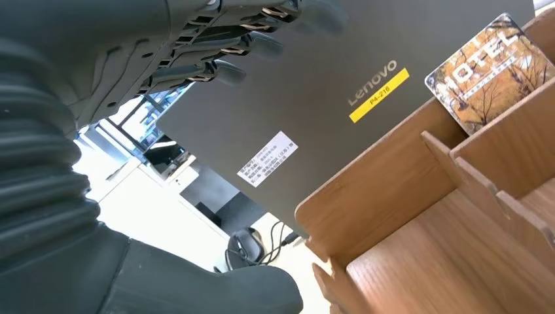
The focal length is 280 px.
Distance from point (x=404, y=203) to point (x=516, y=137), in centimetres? 7.0 centimetres
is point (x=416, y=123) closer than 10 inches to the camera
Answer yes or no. yes
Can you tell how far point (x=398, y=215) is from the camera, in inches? 7.3 inches
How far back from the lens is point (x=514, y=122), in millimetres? 138 millimetres
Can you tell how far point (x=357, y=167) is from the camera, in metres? 0.172 metres
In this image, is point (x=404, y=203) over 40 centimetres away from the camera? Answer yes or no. no
